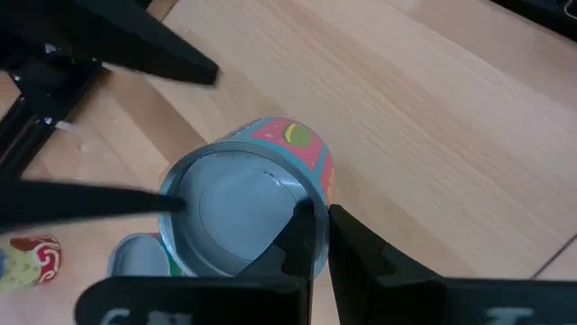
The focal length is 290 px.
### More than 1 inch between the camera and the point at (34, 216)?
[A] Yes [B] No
A

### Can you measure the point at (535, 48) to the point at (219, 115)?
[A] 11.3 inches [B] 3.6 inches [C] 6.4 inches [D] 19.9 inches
A

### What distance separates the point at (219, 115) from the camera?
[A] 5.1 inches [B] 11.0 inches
B

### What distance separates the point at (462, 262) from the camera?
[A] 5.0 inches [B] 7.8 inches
B

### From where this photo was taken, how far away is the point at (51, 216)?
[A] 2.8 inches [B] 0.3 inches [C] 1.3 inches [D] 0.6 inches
A

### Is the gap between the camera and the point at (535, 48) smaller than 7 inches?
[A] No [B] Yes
A

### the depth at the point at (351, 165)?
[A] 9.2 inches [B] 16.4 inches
A

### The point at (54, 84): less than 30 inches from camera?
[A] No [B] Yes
B

